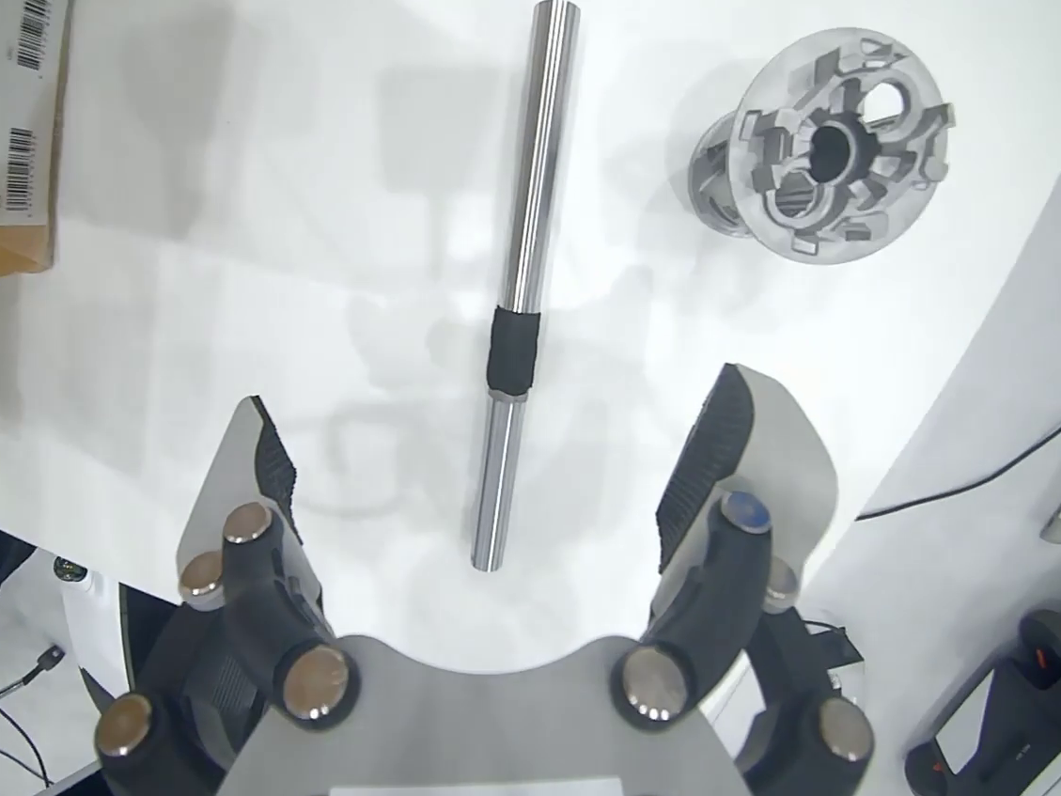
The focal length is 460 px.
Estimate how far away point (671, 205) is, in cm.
17.6
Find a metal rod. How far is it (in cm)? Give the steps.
Position in the image: (529, 233)
Opposite edges: (485, 571), (557, 0)
Size in pixels = √((557 - 485)² + (571 - 0)²) = 576 px
Physical size ≈ 23.0 cm
Depth = focal length · physical size / size in pixels = 460 · 23.0 / 576 = 18.4 cm
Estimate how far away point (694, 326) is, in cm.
18.7
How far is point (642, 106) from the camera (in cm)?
16.7
